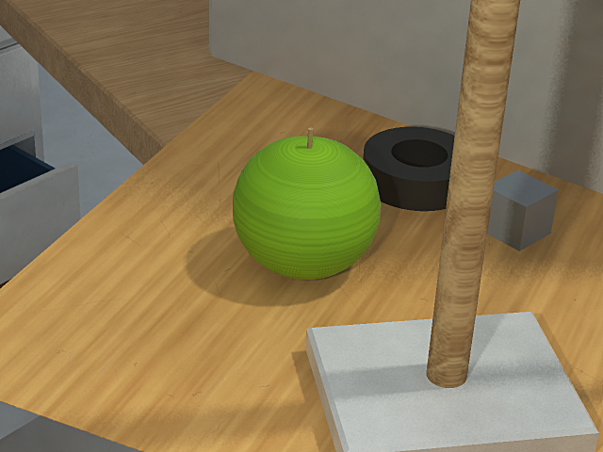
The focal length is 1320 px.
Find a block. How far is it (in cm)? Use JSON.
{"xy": [521, 210], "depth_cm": 68.2}
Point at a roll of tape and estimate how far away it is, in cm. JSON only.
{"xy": [407, 180], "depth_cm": 71.4}
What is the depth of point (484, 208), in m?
0.524
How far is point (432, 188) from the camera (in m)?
0.716
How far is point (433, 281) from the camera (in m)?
0.666
